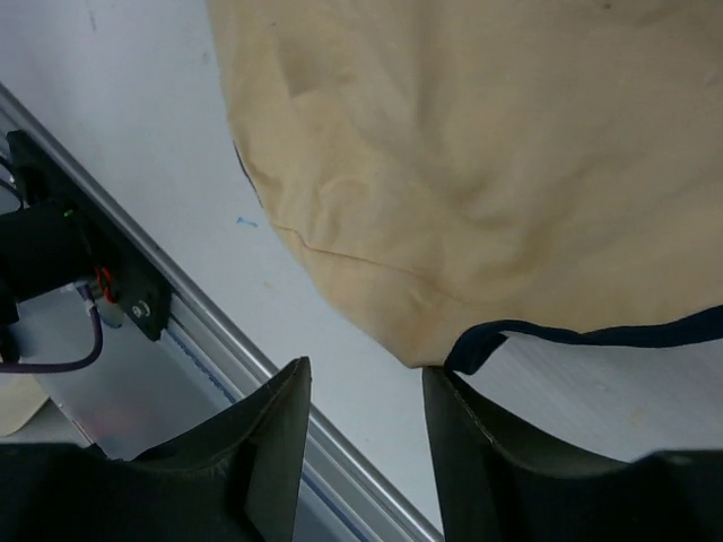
1. Calculate the distance from the aluminium rail @ 226,361 to pixel 383,176. Tell me briefly.
Pixel 383,176 lies at a distance from the aluminium rail @ 226,361 of about 19.9 centimeters.
2. Q: distance between pixel 676,218 and pixel 499,69? Tell me briefly.
The 3D distance between pixel 676,218 and pixel 499,69 comes to 6.4 centimeters.
3. What's the depth of the aluminium rail @ 226,361 in this frame? Tell me briefly.
The range from the camera to the aluminium rail @ 226,361 is 30.8 centimeters.
